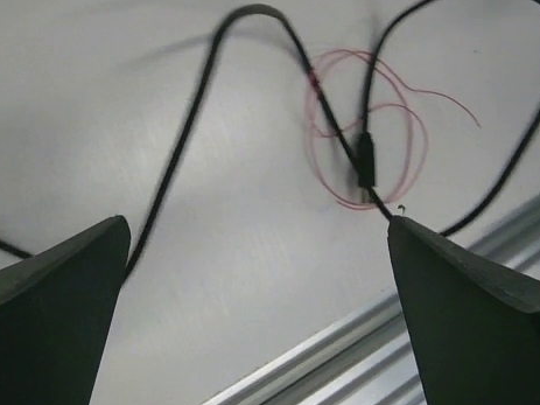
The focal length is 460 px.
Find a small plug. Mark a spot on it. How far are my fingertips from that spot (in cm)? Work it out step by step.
Where the fingertips would meet: pixel (256, 227), depth ≈ 14.9 cm
Small plug: pixel (366, 149), depth ≈ 33.9 cm
Forward = object depth - fingertip depth = 33.9 - 14.9 = 19.0 cm
Right of the fingertips ≈ 7.9 cm
Down from the fingertips ≈ -3.5 cm
Total distance = √(forward² + right² + down²) = √(19.0² + 7.9² + (-3.5)²) = 20.9 cm
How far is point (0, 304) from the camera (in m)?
0.080
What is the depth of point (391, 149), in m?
0.359
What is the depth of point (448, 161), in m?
0.382
